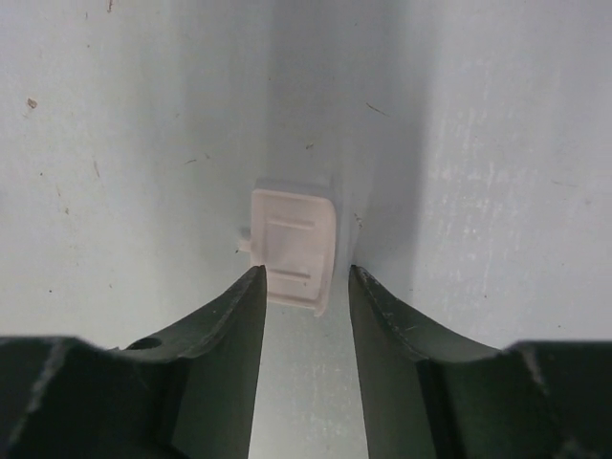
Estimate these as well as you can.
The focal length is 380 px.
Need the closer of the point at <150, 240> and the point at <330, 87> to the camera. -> The point at <330, 87>
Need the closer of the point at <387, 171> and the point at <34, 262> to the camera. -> The point at <387, 171>
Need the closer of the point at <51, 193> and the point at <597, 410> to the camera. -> The point at <597, 410>
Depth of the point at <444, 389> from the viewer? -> 50 millimetres
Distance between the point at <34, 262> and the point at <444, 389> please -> 212 millimetres
